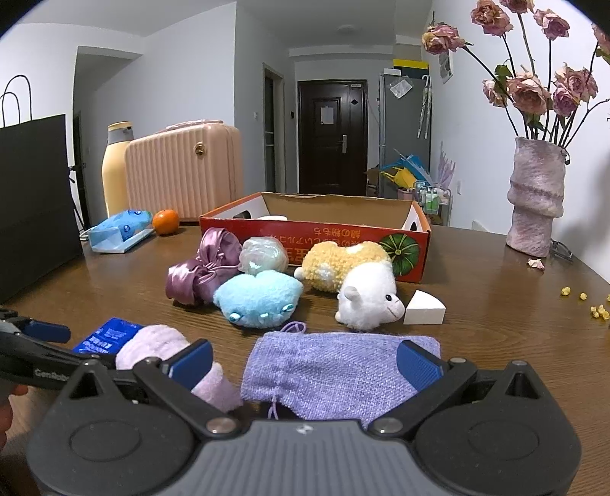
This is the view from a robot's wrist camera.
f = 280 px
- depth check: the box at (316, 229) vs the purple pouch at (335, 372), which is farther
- The box
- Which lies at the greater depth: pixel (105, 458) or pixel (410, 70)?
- Pixel (410, 70)
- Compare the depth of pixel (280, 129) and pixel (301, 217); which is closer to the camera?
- Pixel (301, 217)
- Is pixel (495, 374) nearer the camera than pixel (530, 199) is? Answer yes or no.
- Yes
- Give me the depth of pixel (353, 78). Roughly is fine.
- Roughly 3.79 m
